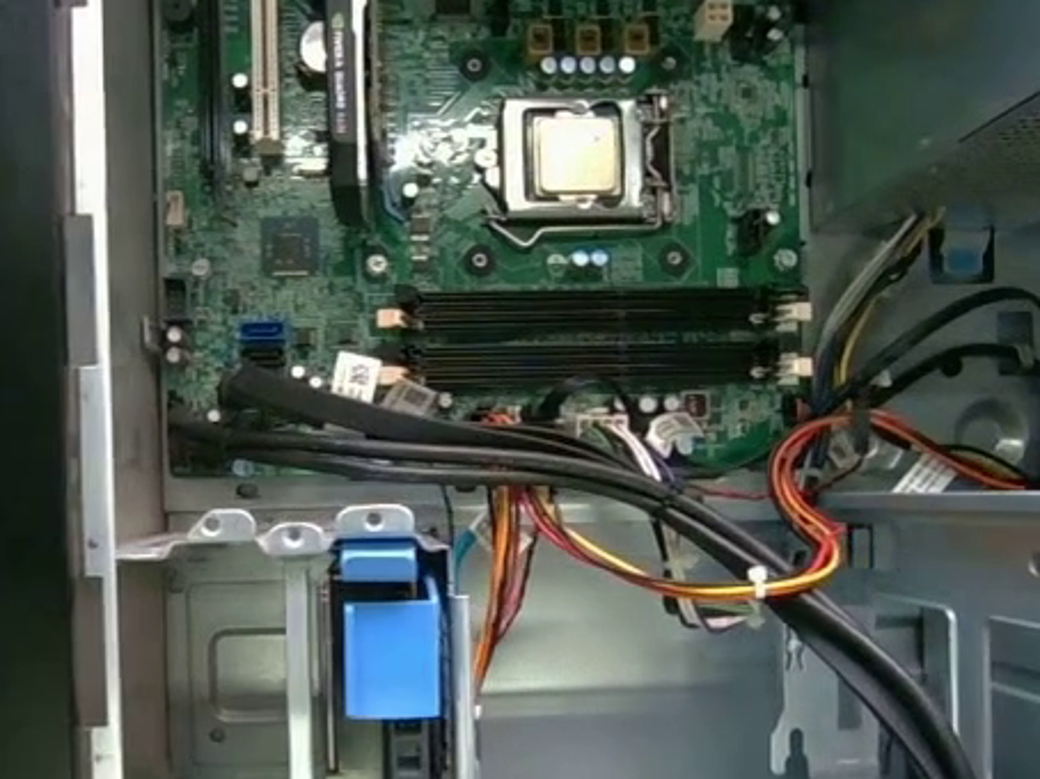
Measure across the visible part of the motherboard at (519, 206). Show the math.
Real size ≈ 24.3 cm
Opposite edges: (163, 206), (800, 206)
Size in pixels = 800 - 163 = 637 px
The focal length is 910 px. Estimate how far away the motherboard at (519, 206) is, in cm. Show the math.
Distance from the camera = focal length × real size / size in pixels = 910 × 24.3 / 637 = 34.7 cm
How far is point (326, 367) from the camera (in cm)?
34.0
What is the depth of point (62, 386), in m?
0.183
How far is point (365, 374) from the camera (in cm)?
27.2
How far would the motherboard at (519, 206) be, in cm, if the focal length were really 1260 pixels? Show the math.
Distance from the camera = focal length × real size / size in pixels = 1260 × 24.3 / 637 = 48.1 cm
